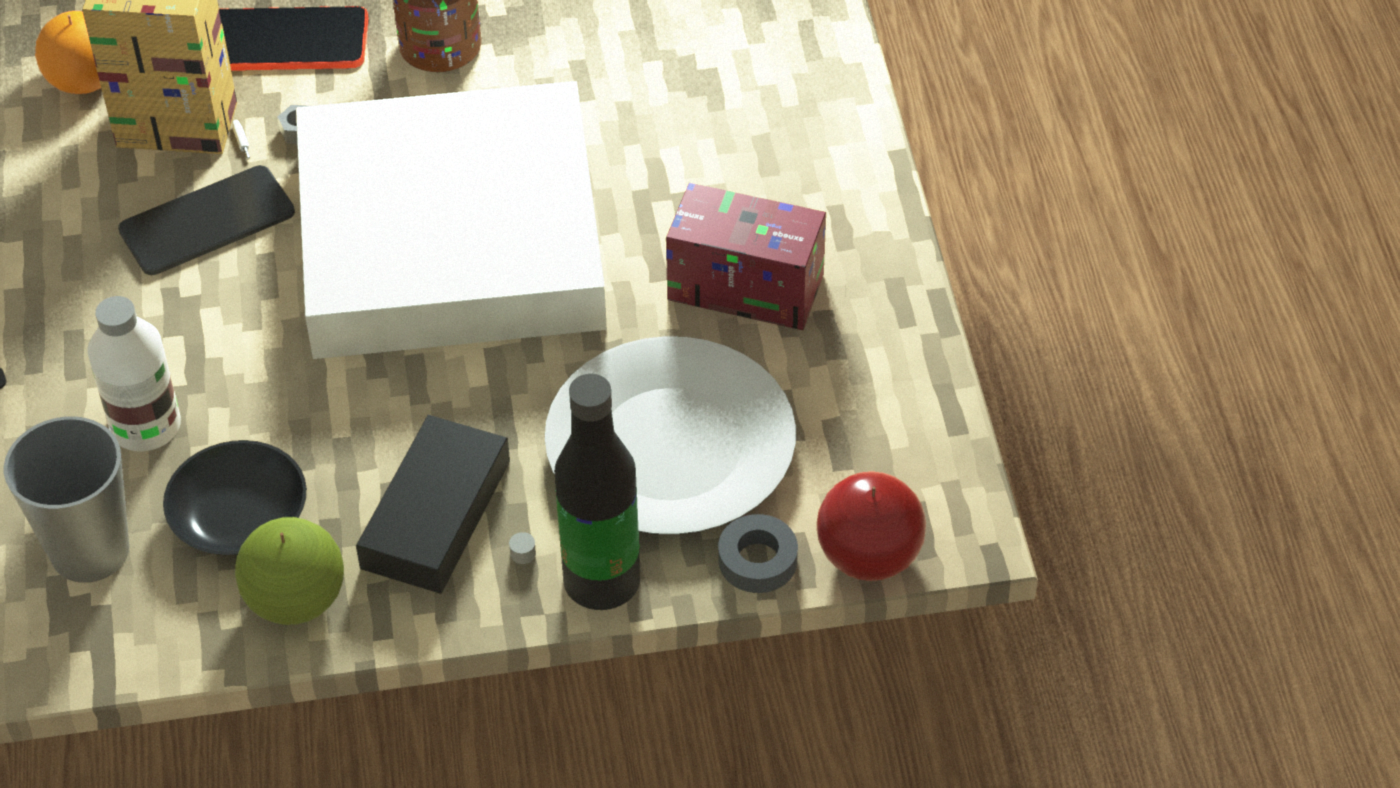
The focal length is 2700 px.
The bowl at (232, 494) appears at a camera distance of 2.1 meters.
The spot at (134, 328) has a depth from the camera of 2.1 meters.
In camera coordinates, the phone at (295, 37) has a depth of 2.5 meters.
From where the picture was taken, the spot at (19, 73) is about 2.4 meters away.
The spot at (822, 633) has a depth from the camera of 2.8 meters.
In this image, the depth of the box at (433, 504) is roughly 2.1 meters.
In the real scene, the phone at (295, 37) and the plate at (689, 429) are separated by 0.6 meters, point to point.
